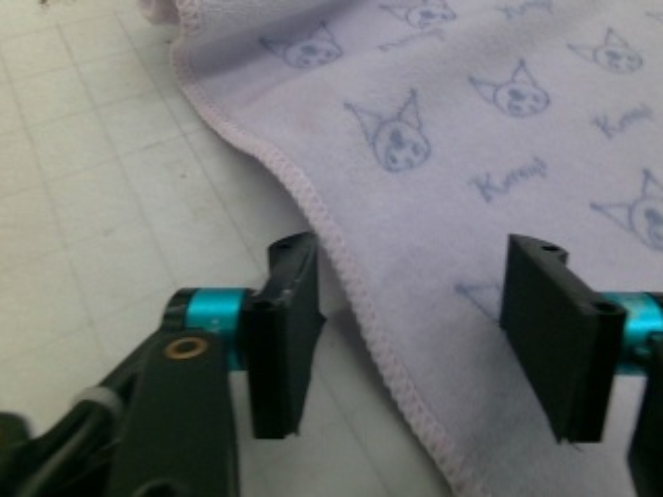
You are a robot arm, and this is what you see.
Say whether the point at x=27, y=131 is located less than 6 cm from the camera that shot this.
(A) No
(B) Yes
A
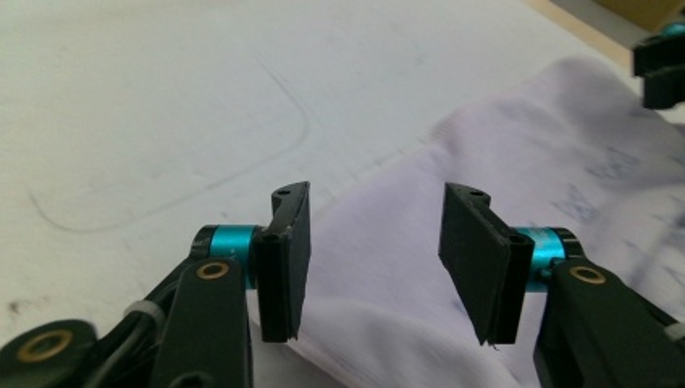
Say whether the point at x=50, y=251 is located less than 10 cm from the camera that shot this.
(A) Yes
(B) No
B
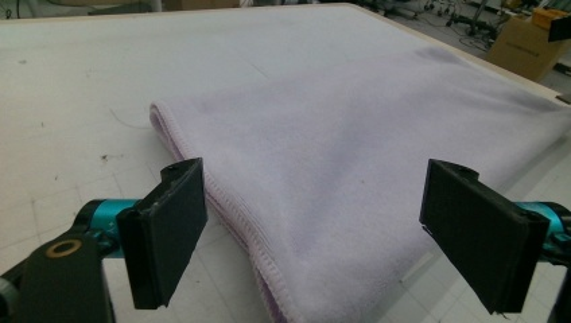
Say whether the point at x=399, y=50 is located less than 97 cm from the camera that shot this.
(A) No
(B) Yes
B
